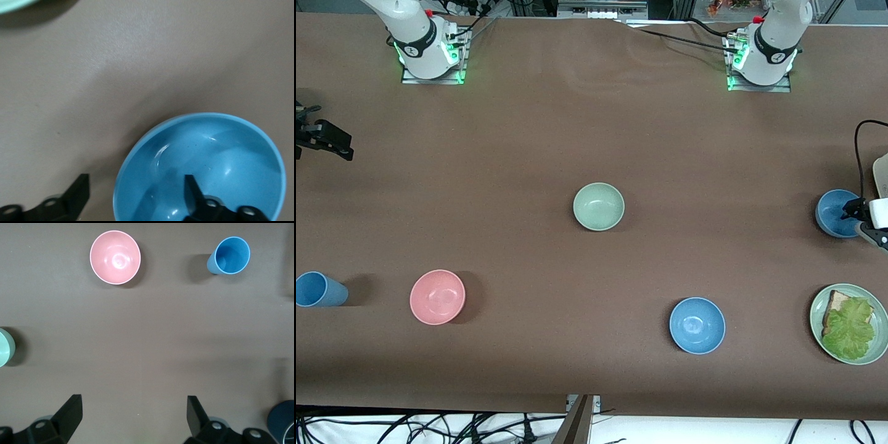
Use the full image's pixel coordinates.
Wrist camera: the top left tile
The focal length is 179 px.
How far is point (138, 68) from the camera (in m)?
0.16
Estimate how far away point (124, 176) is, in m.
0.14
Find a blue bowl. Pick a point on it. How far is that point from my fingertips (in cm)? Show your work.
Where the fingertips would meet: at (137, 179), depth ≈ 16.4 cm
Blue bowl: at (220, 161), depth ≈ 17.3 cm
Forward = object depth − fingertip depth = 17.3 − 16.4 = 0.9 cm
Right of the fingertips ≈ 8.1 cm
Down from the fingertips ≈ -1.5 cm
Distance = √(forward² + right² + down²) = √(0.9² + 8.1² + (-1.5)²) = 8.3 cm
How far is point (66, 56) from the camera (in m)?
0.15
